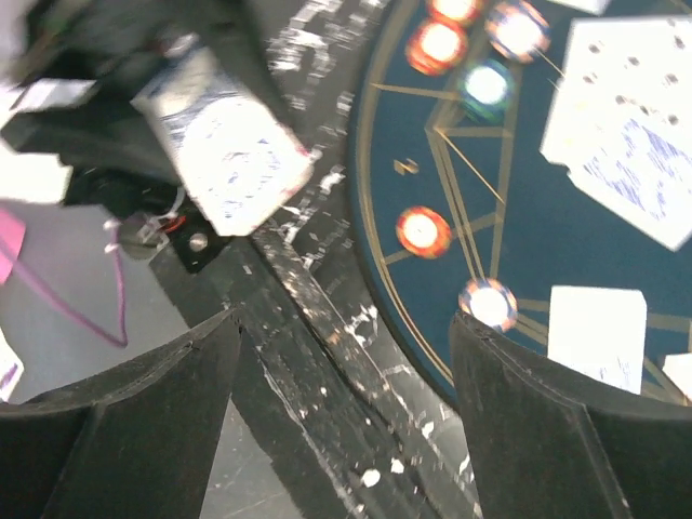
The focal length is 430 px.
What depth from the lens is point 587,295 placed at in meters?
0.331

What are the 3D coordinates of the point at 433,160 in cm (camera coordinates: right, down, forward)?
(7.8, -9.3, 38.2)

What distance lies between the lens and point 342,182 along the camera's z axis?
417 millimetres

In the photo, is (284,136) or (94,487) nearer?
(94,487)

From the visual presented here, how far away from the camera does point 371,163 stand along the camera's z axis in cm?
40.4

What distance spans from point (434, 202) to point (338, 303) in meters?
0.131

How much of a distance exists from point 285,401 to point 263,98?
11.96 inches

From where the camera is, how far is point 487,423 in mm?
109

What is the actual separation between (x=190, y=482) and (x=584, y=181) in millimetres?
348

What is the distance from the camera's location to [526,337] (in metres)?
0.346

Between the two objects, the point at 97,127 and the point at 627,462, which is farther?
the point at 97,127

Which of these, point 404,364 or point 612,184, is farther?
point 404,364

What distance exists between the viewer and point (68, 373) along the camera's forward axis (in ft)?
1.809

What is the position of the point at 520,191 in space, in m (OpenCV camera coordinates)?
(0.146, -0.060, 0.354)

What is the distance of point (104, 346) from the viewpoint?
528 mm

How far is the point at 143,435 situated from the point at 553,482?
0.249 feet

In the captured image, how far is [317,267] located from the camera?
425 millimetres

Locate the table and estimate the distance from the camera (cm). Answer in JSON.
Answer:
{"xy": [315, 271], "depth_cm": 42.6}
